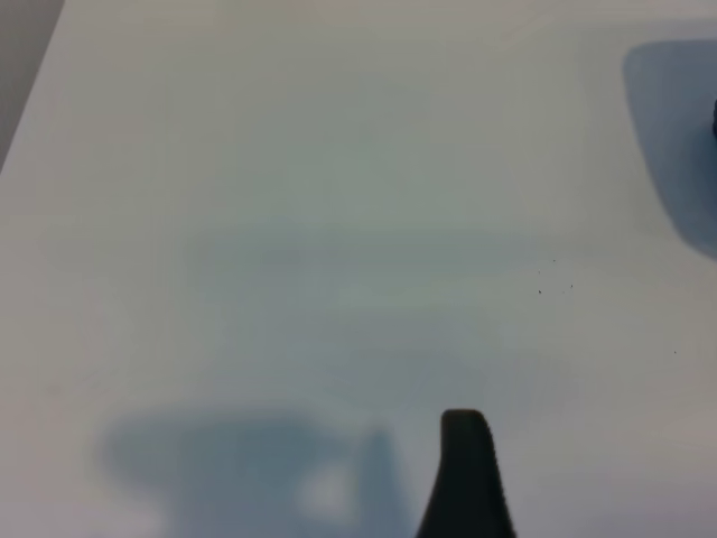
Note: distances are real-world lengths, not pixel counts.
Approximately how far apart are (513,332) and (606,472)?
0.11 metres

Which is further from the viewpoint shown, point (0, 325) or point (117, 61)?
point (117, 61)

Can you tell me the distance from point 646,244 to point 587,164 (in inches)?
3.51

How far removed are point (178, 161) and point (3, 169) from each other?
0.503 feet

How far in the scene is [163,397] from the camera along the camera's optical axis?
406 mm

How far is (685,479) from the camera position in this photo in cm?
37.2

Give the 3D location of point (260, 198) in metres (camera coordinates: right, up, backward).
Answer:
(-0.090, 0.047, -0.496)

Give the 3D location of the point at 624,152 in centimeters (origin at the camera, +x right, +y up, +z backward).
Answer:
(22.8, 8.9, -51.4)

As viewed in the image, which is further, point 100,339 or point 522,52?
point 522,52

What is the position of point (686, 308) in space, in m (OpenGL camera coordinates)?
(0.239, -0.041, -0.435)

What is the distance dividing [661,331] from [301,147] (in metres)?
0.33

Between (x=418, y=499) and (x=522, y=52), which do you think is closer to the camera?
(x=418, y=499)

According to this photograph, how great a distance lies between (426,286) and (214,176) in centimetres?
21.1

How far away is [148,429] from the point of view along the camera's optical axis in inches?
15.53

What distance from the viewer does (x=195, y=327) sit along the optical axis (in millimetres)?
434

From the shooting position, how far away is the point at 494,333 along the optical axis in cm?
42.6

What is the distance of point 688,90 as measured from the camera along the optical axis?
55.3 centimetres

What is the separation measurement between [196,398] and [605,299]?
1.010 feet

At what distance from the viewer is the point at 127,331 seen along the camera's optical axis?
1.422ft

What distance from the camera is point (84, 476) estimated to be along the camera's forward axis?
0.38 meters

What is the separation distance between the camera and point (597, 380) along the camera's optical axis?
40.6cm
